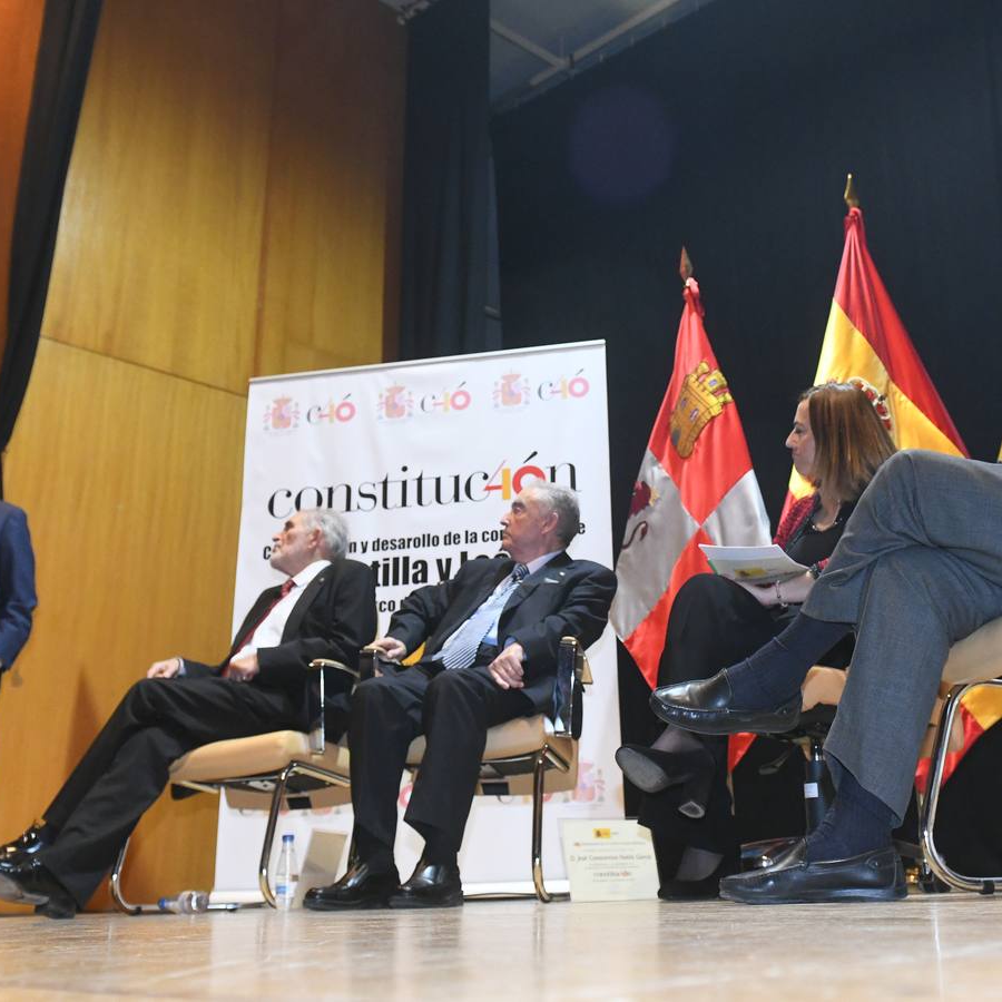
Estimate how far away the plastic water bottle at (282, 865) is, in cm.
380.9
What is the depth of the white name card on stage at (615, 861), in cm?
285.9
